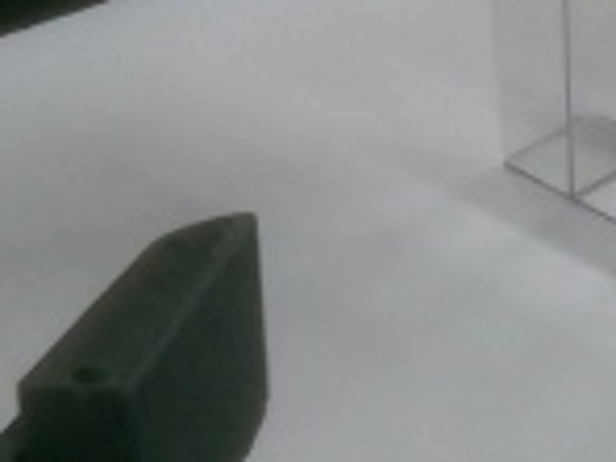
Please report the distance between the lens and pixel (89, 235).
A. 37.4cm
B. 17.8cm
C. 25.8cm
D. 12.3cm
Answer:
A. 37.4cm
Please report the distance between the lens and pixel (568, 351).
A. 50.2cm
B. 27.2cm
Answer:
B. 27.2cm
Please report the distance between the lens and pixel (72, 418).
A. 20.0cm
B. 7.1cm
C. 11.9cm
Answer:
B. 7.1cm
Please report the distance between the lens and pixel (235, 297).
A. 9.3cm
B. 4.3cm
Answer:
A. 9.3cm
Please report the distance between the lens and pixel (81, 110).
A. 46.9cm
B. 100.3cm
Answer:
A. 46.9cm
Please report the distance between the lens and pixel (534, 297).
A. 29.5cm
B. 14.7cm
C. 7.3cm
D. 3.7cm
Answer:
A. 29.5cm
